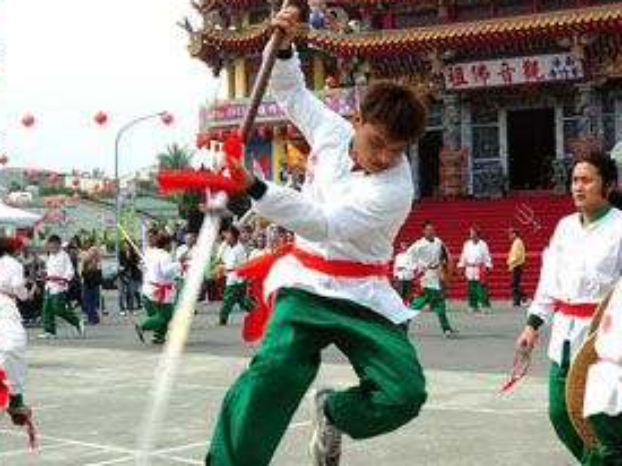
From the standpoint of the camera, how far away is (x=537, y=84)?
3242 centimetres

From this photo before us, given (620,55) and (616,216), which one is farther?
(620,55)

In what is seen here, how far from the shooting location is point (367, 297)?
148 inches

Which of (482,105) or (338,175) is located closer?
(338,175)

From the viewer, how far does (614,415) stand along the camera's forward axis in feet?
11.7

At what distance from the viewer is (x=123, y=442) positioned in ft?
23.0

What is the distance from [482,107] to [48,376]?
25388mm

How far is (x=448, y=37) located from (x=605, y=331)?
93.3ft

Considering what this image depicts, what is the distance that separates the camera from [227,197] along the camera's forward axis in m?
3.35

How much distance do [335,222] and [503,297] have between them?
22244 millimetres

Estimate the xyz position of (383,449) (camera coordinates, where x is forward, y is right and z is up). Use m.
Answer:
(6.42, 0.48, -1.43)

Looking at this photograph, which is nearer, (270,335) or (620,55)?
(270,335)

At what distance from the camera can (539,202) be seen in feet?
97.5

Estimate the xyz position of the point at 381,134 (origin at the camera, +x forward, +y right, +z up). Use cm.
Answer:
(371, 27, 37)

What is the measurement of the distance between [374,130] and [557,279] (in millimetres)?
1969

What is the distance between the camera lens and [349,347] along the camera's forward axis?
12.3 feet

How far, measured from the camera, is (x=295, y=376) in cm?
361

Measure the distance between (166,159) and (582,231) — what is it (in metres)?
71.6

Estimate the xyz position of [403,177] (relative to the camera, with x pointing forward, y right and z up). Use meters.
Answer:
(3.83, 0.37, 0.22)

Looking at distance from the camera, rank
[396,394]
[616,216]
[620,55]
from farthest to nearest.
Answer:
[620,55] > [616,216] > [396,394]

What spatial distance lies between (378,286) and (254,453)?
0.81 m

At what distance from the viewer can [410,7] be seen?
33142 mm

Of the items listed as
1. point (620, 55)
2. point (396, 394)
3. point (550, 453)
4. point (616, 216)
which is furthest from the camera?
point (620, 55)
